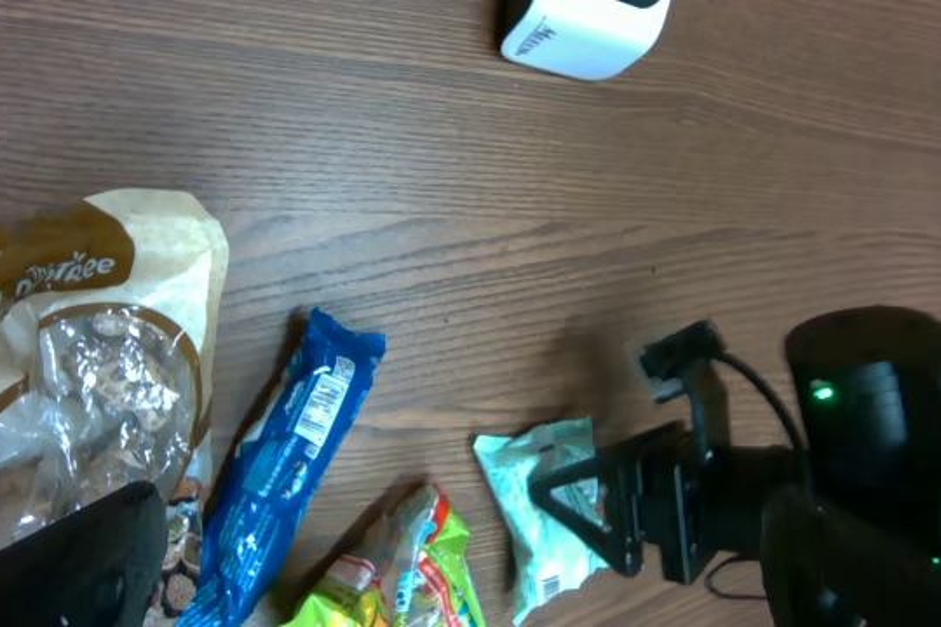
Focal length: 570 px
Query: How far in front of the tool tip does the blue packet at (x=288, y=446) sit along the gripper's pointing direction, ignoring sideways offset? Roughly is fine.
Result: About 0.16 meters.
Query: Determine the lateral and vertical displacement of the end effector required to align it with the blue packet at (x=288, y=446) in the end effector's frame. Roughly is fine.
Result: 0.09 meters left / 0.12 meters down.
